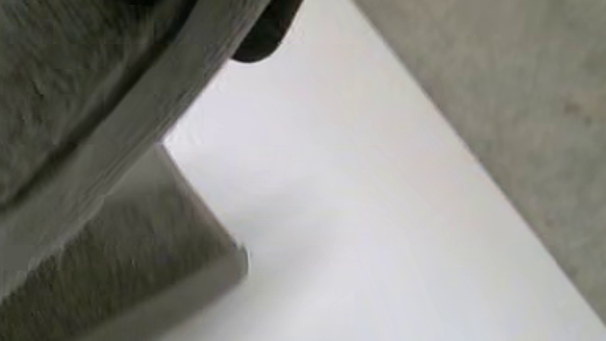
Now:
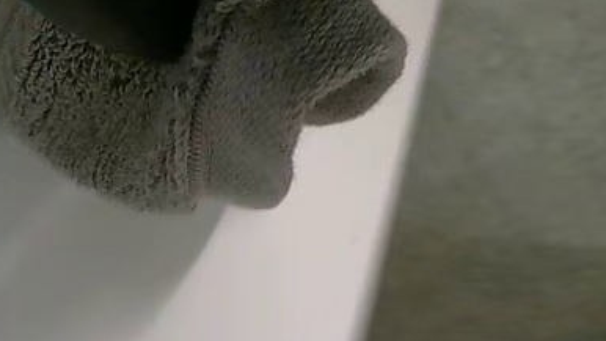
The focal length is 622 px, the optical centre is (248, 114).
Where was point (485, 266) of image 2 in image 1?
out of view
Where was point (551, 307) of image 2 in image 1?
out of view
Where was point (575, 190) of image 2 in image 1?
out of view
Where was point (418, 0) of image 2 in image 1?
out of view
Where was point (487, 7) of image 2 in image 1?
out of view
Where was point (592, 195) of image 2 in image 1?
out of view
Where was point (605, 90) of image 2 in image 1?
out of view
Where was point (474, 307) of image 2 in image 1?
out of view
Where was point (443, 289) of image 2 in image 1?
out of view
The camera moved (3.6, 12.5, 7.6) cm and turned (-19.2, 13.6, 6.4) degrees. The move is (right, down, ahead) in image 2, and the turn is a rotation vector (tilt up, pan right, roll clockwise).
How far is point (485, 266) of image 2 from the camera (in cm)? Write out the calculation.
Match in image 1: out of view, so can't triangulate
Estimated depth ≈ 82.0 cm
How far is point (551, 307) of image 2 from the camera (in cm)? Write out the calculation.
Match in image 1: out of view, so can't triangulate
Estimated depth ≈ 81.2 cm
